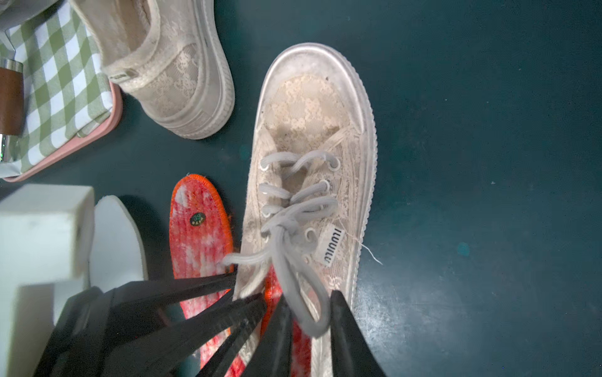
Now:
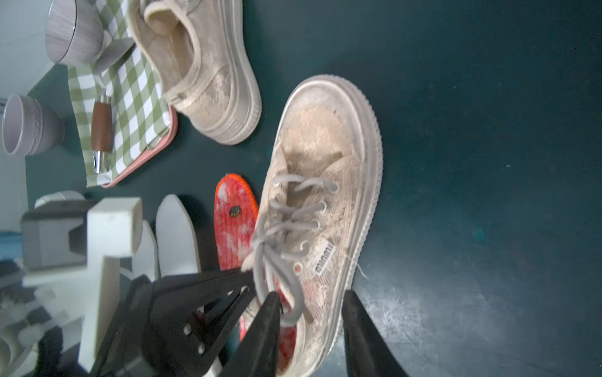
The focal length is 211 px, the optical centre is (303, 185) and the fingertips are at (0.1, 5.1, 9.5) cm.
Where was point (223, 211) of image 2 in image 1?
[182, 218]
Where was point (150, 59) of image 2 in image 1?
[86, 20]
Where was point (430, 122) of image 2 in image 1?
[420, 133]
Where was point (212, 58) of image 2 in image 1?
[175, 30]
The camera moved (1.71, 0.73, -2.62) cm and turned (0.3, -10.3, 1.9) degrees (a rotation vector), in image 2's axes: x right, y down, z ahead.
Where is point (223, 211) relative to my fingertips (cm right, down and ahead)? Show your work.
In image 1: (182, 218)
Lens distortion: small
With the camera's turn undone = (182, 218) rotated by (-0.3, 10.3, -1.9) degrees = (229, 220)
Shift in y = 220 − 211 = 9 px, too small to triangulate
Depth ≈ 26.9 cm
Right of the camera ≈ -10.2 cm
Down from the camera ≈ 3.1 cm
From the fingertips = (right, down, depth) − fingertips = (-10.2, 3.1, 26.9) − (0.1, 5.1, 9.5) = (-10.3, -2.0, 17.4) cm
If I closed now, would that point be between the fingertips? no
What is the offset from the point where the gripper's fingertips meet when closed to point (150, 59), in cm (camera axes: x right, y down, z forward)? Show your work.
In image 1: (86, 20)
Lens distortion: small
With the camera's turn undone = (86, 20) rotated by (-0.3, 10.3, -1.9) degrees = (149, 51)
Shift in y = 51 − 59 = -8 px, too small to triangulate
Depth ≈ 21.2 cm
Right of the camera ≈ -15.4 cm
Down from the camera ≈ -11.8 cm
From the fingertips = (right, down, depth) − fingertips = (-15.4, -11.8, 21.2) − (0.1, 5.1, 9.5) = (-15.5, -16.9, 11.7) cm
If I closed now, would that point be between the fingertips? no
